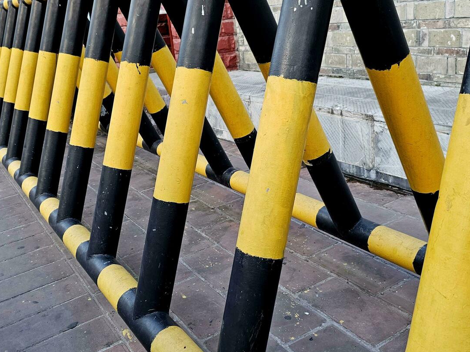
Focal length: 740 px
**Question:** Quick check: the yellow painted pipe section at (276, 167) wider than 0.14 metres?
**Answer:** no

**Question:** How far does the yellow painted pipe section at (276, 167) extend at its longest? Answer in a sentence.
**Answer:** My estimate is 0.30 metres.

**Question:** which is nearer, the yellow painted pipe section at (276, 167) or the paving brick at (356, 311)
Tell me briefly.
**Answer:** Should be the yellow painted pipe section.

**Question:** What's the length of the vector from the paving brick at (356, 311) to the yellow painted pipe section at (276, 167)? Tell me briefly.
**Answer:** Straight line: 0.73 metres.

